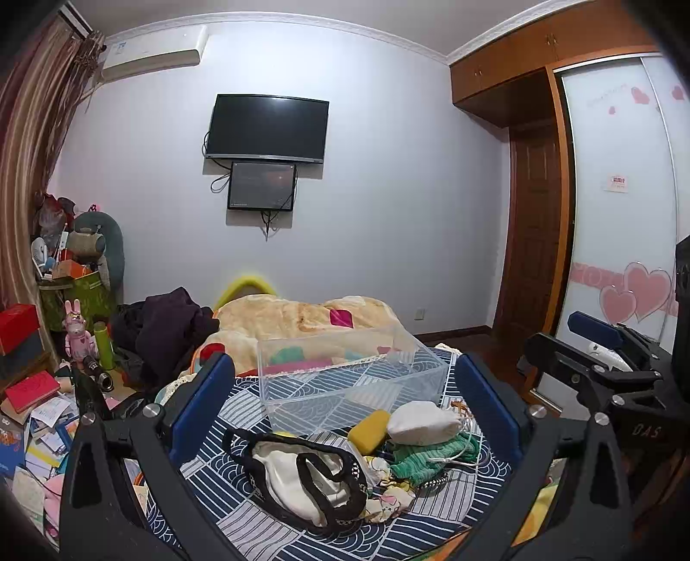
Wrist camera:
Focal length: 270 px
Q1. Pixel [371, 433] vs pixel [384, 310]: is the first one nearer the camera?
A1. yes

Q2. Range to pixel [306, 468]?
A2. 0.21m

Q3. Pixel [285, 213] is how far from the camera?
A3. 1.59m

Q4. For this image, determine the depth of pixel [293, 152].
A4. 1.45m

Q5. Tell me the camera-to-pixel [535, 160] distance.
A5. 1.70m

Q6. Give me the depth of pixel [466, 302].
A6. 2.21m

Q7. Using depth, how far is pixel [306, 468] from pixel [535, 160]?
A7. 2.56m

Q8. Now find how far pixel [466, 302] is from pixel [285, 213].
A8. 1.70m

